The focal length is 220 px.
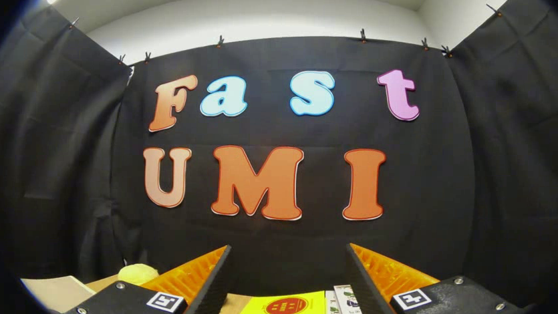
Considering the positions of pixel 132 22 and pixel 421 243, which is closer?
pixel 421 243

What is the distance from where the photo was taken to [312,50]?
964 millimetres

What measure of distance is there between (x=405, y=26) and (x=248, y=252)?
1.95 m

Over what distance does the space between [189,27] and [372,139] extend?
5.293 feet

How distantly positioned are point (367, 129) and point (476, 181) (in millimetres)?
604

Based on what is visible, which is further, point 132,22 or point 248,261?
point 132,22

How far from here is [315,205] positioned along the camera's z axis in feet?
2.60

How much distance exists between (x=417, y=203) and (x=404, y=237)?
165mm

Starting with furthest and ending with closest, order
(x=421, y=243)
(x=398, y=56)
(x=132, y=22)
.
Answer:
(x=132, y=22)
(x=398, y=56)
(x=421, y=243)

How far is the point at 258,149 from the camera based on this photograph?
87.6 centimetres

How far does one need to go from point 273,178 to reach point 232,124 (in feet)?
1.07

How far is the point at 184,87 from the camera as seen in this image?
1.04 metres

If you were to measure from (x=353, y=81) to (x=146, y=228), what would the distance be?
1.31m

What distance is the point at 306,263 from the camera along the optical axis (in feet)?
2.42

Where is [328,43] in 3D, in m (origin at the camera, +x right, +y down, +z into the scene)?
(0.245, -0.670, 0.961)

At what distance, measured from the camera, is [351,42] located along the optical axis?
944mm

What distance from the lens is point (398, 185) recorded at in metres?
0.76

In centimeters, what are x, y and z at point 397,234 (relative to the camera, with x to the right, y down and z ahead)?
(45.7, 34.9, 71.6)

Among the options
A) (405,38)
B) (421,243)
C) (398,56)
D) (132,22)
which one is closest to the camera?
(421,243)

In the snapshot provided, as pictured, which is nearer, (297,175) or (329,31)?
(297,175)

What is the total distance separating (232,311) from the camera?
0.53m

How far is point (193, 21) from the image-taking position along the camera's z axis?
134.1cm

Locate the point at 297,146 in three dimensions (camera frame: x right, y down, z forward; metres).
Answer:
(0.073, -0.047, 0.855)
